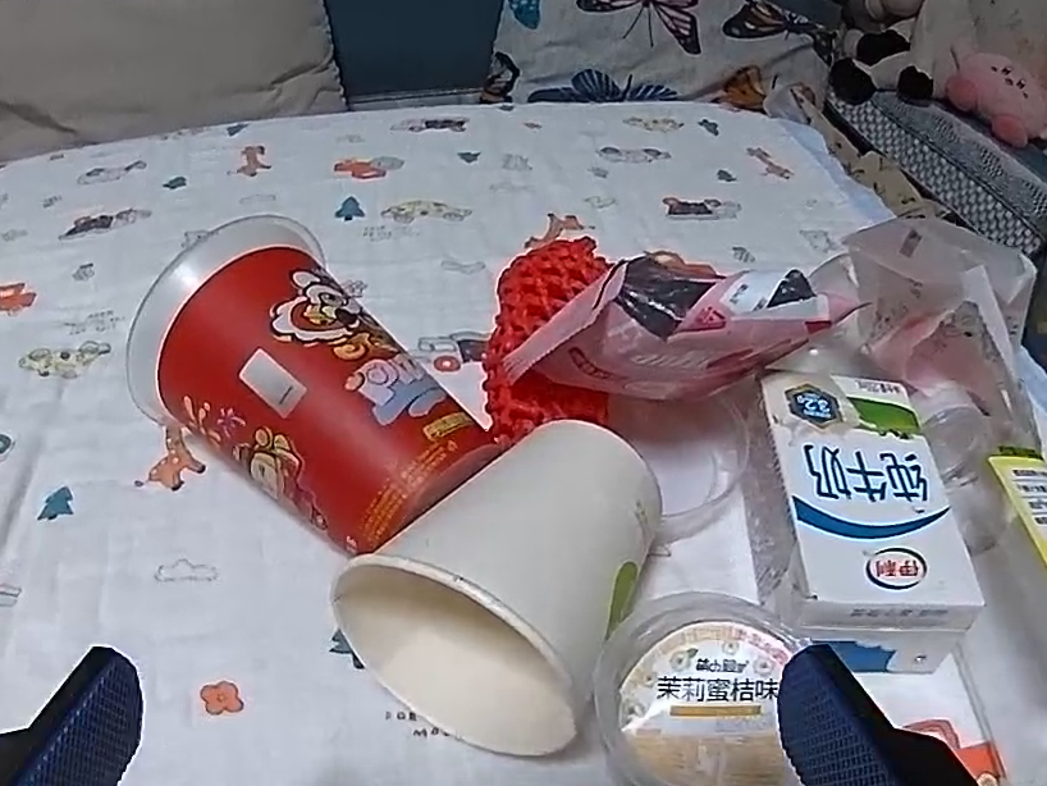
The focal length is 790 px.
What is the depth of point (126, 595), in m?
0.251
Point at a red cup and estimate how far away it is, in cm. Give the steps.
Position in the image: (302, 394)
Edge pixels: (228, 457), (375, 320)
Size in pixels = sqrt((375 - 228)^2 + (457 - 320)^2) = 201 px
Physical size: about 6.5 cm
Depth = focal length * physical size / size in pixels = 790 * 6.5 / 201 = 25.5 cm
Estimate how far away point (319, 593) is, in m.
0.254
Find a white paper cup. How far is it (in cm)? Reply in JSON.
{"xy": [507, 586], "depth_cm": 18.1}
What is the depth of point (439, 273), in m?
0.400
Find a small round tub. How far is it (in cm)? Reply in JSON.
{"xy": [705, 708], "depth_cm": 19.9}
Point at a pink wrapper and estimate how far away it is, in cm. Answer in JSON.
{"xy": [661, 330], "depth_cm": 22.1}
